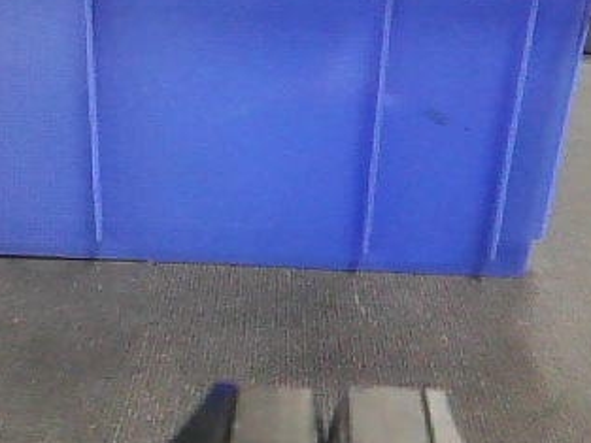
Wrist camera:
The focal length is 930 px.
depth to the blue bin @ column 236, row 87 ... 44.0 centimetres.
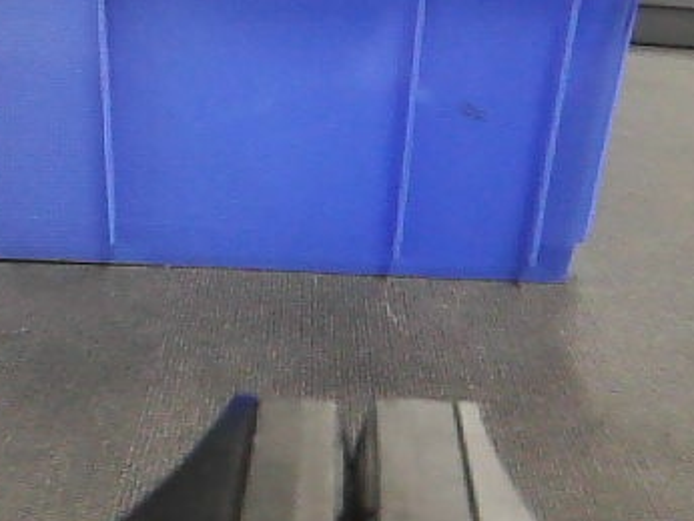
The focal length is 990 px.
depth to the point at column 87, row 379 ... 38.3 centimetres.
